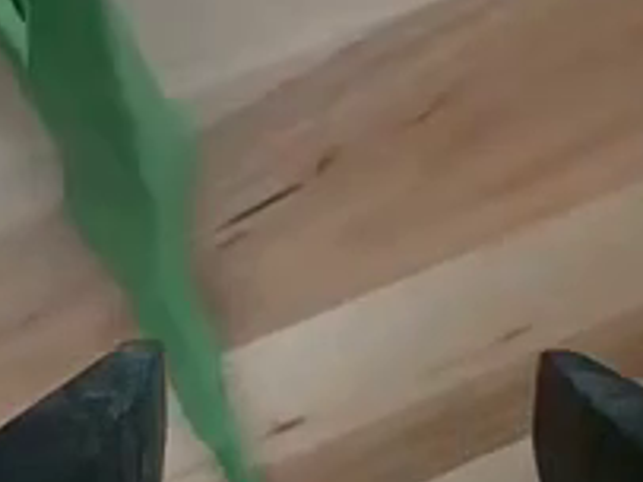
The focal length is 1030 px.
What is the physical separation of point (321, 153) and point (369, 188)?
11 millimetres

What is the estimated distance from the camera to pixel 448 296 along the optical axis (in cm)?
17.7

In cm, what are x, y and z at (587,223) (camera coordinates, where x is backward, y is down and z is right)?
(-18.0, -0.3, 4.6)

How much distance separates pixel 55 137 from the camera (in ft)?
0.468

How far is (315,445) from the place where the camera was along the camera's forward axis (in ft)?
0.596

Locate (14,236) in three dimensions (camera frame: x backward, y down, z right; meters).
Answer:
(-0.147, -0.001, -0.045)

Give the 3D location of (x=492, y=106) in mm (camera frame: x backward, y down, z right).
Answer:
(-164, -21, 27)

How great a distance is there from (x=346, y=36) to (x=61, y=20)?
0.137 feet

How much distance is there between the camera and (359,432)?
0.603 feet

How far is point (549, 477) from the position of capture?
103 millimetres

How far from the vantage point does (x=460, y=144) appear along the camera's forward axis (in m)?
0.165

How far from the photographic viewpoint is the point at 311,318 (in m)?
0.170

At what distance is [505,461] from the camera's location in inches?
7.82

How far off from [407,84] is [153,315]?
0.174 ft

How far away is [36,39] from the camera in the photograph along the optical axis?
0.437 feet
